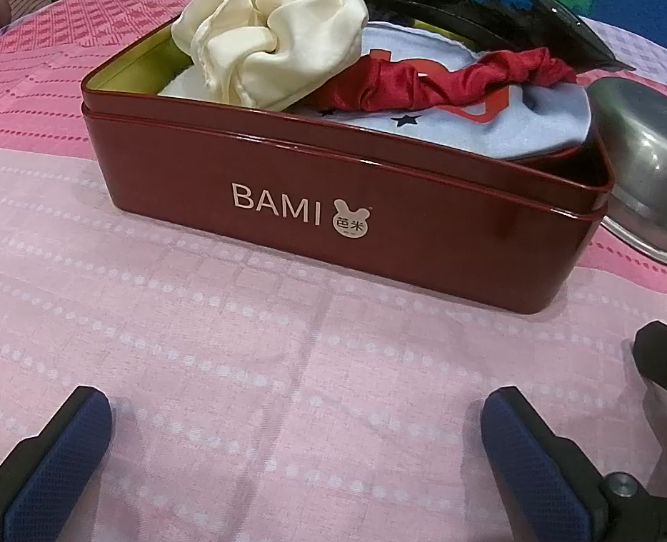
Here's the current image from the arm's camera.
1. Tell me how far into the scene the spot at 4,348 sits, measured from the camera. (in millimeters)
It's roughly 109 mm from the lens.
2. please estimate depth for the spot at 322,171
(in millimeters)
The spot at 322,171 sits about 114 mm away.
3. Length of the straight line joining the spot at 128,109 and the spot at 322,171, in millimeters?
Estimated: 64 mm.
4. How long would a straight line from the spot at 291,165 to the spot at 4,348 be, in millimeters?
I get 107 mm.
5. What depth would a depth sensor at the camera report for the spot at 397,15, in millimeters?
Looks like 153 mm.
6. What distance is the spot at 49,271 from the camera at, in millimeters?
Roughly 130 mm from the viewpoint.
